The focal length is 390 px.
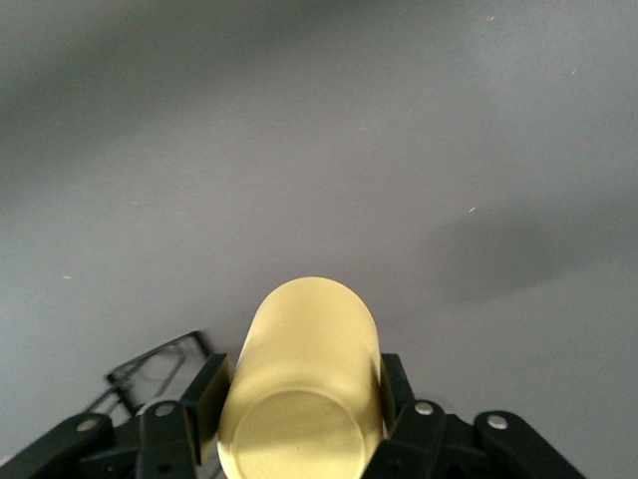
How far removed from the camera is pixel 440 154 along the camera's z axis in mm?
347

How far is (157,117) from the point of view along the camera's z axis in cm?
37.7

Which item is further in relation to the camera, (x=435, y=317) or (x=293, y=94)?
(x=435, y=317)

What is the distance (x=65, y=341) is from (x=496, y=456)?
1.659 ft

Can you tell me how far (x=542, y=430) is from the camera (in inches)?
15.52

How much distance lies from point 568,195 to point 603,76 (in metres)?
0.099

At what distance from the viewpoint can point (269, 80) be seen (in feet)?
1.160

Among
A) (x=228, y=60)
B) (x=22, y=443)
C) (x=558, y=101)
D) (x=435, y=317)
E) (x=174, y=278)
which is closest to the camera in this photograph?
(x=558, y=101)

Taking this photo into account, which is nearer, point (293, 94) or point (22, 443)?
point (293, 94)

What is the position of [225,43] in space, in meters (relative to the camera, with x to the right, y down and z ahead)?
(-0.088, -0.181, 0.352)

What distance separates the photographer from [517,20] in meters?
0.314

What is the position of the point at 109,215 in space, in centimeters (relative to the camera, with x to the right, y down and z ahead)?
(-22.7, -2.8, 40.9)

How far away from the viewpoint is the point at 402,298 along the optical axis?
383 mm

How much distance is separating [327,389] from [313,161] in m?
0.273

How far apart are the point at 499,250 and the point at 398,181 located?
0.115m

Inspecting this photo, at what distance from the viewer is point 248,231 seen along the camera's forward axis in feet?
1.280

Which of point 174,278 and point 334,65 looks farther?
point 174,278

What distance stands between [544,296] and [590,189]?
0.345ft

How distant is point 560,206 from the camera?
342 millimetres

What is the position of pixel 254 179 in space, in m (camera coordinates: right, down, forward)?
(-0.065, -0.060, 0.377)

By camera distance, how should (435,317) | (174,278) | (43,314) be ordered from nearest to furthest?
(435,317) < (174,278) < (43,314)

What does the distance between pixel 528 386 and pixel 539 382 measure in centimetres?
1.1

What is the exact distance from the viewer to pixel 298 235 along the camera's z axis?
1.258 ft
